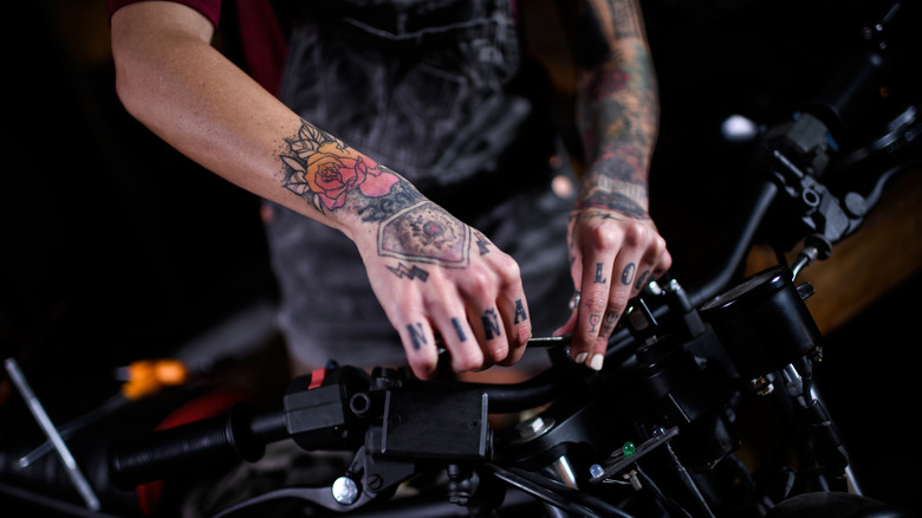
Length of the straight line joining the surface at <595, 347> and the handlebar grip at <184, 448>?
around 0.299 m
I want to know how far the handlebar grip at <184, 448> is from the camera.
around 0.451 m
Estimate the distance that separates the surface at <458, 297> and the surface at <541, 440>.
around 0.107 m
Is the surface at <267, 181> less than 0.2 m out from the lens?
no
